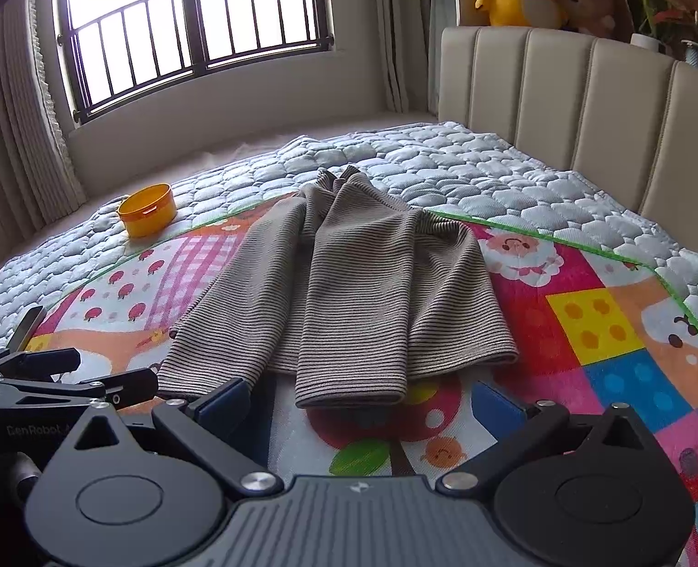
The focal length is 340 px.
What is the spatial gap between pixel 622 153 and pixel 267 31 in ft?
5.19

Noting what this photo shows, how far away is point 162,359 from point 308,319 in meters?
0.17

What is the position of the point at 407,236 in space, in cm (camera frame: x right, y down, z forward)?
(6.6, -5.4, 38.4)

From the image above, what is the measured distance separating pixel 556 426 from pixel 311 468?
201 mm

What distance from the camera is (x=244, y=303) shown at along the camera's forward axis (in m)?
0.34

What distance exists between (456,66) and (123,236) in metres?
0.96

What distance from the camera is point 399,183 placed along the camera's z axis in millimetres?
572

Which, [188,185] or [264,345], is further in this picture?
[188,185]

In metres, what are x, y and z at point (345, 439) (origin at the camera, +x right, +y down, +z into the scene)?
(-0.003, 0.117, 0.241)

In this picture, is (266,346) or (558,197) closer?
(266,346)

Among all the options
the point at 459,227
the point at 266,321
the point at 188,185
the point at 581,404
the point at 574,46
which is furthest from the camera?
the point at 188,185

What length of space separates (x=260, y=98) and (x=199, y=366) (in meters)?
1.55

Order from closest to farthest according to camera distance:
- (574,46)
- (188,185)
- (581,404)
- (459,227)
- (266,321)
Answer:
1. (581,404)
2. (266,321)
3. (459,227)
4. (574,46)
5. (188,185)

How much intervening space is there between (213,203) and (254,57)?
3.969 ft

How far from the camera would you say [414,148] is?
70.9 centimetres

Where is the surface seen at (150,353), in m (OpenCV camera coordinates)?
(-0.220, 0.074, 0.328)

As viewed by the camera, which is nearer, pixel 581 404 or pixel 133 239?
pixel 581 404

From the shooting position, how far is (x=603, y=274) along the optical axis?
1.130 ft

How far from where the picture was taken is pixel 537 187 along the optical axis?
0.55 meters

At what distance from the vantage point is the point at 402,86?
154.0 centimetres

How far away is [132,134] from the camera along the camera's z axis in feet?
4.22

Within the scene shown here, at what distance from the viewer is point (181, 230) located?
0.55 meters

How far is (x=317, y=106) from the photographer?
1552 mm
